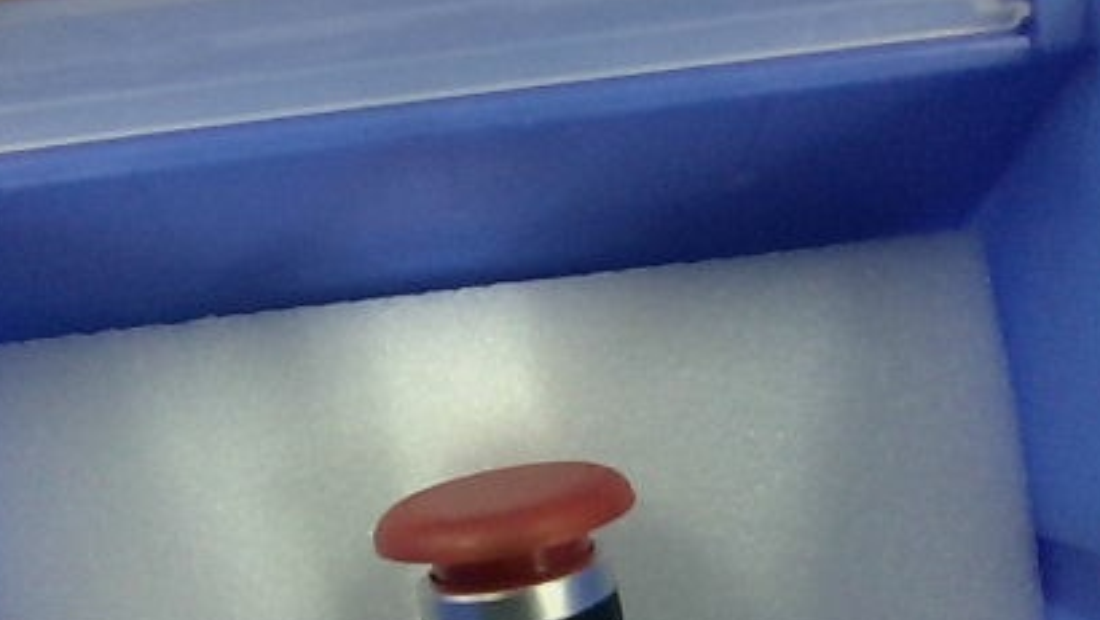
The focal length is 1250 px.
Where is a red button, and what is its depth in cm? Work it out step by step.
Location: (511, 527)
Opposite edges: (380, 553), (630, 503)
Span in the image = √((630 - 380)² + (553 - 503)²) = 255 px
Actual span ≈ 3.8 cm
Depth = focal length · actual span / span in the image = 1250 · 3.8 / 255 = 18.6 cm
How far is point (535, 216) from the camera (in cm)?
18.8
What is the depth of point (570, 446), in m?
0.205
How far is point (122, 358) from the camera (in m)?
0.203
